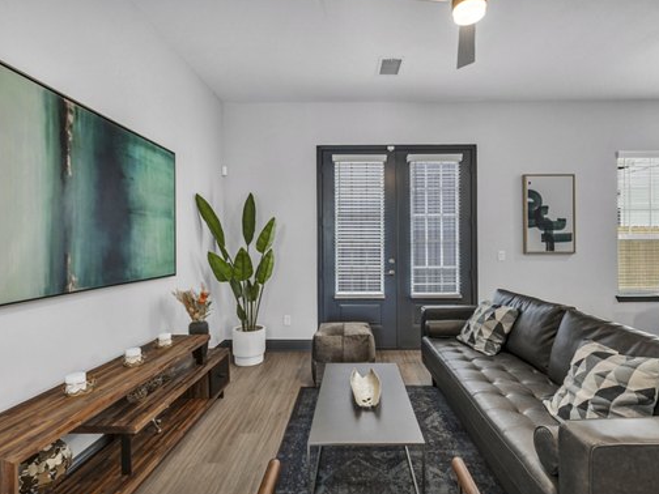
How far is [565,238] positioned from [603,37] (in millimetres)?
2160

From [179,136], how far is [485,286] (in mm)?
3658

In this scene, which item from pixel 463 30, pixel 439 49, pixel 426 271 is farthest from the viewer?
pixel 426 271

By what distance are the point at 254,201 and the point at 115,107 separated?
1.96 metres

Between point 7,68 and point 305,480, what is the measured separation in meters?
2.36

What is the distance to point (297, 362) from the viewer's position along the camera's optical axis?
3.98 metres

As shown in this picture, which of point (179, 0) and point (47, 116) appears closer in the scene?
point (47, 116)

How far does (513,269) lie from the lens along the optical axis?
4357 millimetres

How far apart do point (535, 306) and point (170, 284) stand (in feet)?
9.46

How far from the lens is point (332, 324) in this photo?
3650 mm

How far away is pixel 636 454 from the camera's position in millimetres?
1079

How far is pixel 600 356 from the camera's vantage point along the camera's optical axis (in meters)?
1.63

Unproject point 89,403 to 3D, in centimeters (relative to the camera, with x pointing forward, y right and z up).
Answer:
(166, -104, -68)

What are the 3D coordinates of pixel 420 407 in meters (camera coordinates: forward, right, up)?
(2.79, 0.70, -1.23)

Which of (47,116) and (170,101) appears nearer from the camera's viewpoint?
(47,116)

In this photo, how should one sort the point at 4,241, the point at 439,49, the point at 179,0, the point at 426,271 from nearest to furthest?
the point at 4,241, the point at 179,0, the point at 439,49, the point at 426,271

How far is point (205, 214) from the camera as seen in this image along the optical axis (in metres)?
3.70

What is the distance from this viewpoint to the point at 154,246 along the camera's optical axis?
9.48ft

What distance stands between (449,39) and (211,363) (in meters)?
3.22

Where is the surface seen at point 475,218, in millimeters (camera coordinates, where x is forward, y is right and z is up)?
(4362, 1753, 335)

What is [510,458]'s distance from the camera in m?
1.49

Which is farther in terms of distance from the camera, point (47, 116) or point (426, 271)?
point (426, 271)

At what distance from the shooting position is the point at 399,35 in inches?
119
